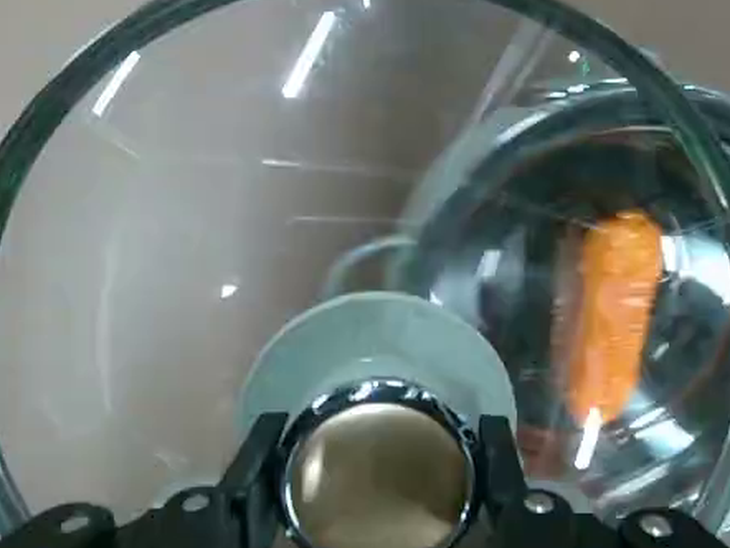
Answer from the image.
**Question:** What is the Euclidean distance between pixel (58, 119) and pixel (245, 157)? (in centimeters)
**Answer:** 24.5 cm.

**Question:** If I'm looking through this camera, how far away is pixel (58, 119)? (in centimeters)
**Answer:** 18.2 cm.

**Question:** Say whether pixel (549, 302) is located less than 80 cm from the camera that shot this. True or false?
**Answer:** True.

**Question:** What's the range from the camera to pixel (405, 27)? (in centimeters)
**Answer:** 39.2 cm.

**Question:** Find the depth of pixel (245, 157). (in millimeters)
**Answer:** 425 mm.

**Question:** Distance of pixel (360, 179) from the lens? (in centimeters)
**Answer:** 42.9 cm.

